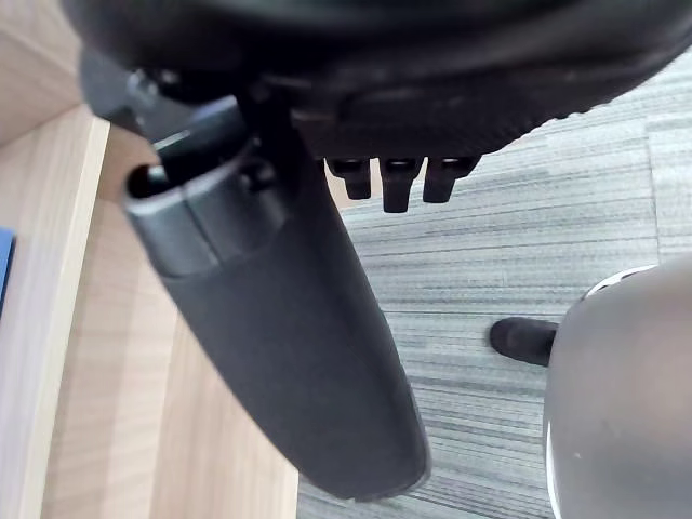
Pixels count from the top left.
Checking point (212, 458) against point (515, 438), the farther from the camera turns out to be point (212, 458).
From where the picture was taken, point (550, 151) is about 56.9 centimetres away.
Measured point to point, point (515, 438) and point (453, 383) are 11.7 centimetres apart.
By my estimate, point (34, 386) is 31.9 centimetres from the camera.
